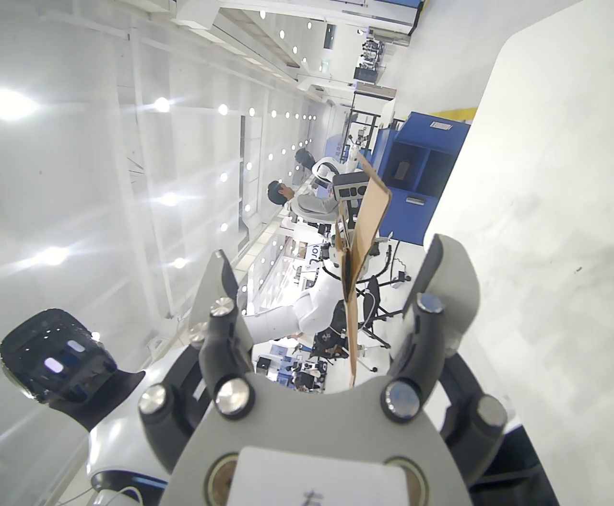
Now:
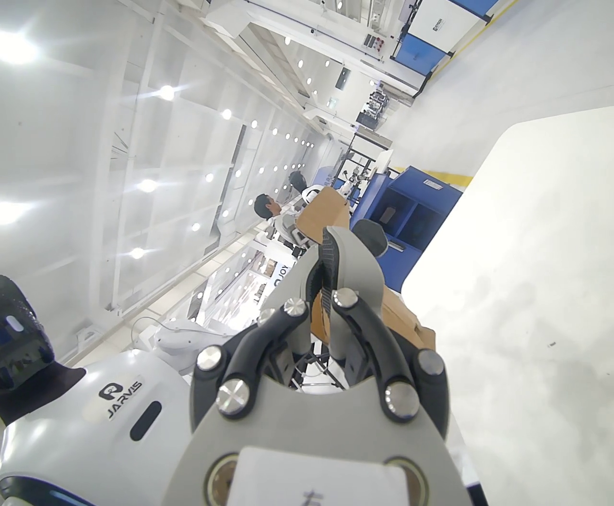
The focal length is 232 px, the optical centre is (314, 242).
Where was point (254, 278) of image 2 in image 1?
[289, 262]
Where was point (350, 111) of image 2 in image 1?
[346, 69]
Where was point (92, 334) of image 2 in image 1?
[160, 342]
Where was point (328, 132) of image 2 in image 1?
[328, 99]
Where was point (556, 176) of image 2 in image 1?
[559, 83]
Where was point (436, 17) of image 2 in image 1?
out of view
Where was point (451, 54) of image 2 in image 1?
out of view
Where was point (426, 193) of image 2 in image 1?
[437, 136]
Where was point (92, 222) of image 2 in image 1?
[132, 244]
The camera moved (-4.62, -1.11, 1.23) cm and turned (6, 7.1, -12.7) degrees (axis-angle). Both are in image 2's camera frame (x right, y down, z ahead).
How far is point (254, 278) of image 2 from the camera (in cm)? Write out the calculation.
Same point in image 1: (289, 262)
Lens distortion: small
With the camera's turn undone = (289, 262) rotated by (-6, -7.1, 12.7) degrees = (252, 278)
Parallax in x = 252 - 254 = -2 px, too small to triangulate
Estimated depth: about 677.6 cm
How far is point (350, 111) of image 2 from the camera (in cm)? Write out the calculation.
Same point in image 1: (346, 69)
Lens distortion: small
With the camera's turn undone = (346, 69) rotated by (-6, -7.1, 12.7) degrees = (348, 114)
Parallax in y = 114 - 111 = 3 px, too small to triangulate
Estimated depth: about 661.7 cm
